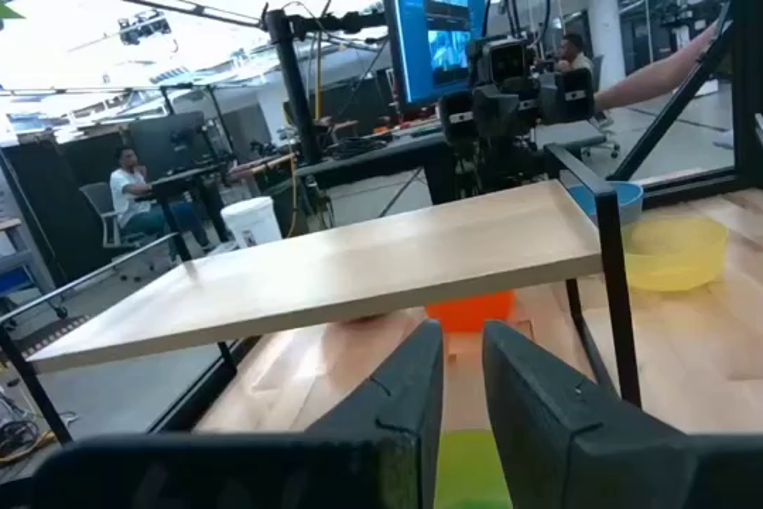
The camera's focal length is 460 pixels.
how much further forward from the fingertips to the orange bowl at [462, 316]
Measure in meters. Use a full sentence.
The fingertips would draw level with the orange bowl at [462, 316] after a forward move of 0.353 meters.

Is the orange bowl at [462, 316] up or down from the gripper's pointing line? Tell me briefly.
Move down.

